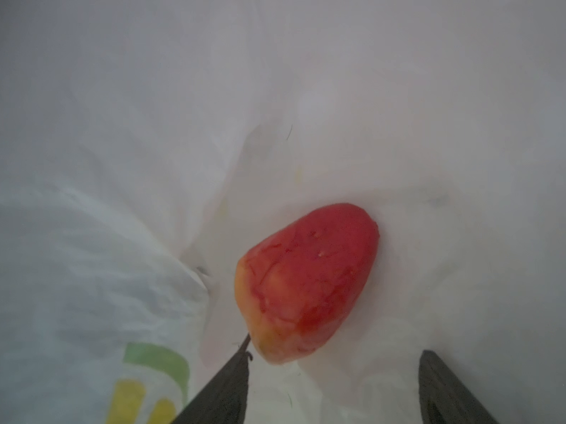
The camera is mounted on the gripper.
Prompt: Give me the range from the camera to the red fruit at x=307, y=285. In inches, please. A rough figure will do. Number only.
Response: 4

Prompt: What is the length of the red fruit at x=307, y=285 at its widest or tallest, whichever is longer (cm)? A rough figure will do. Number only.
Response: 7

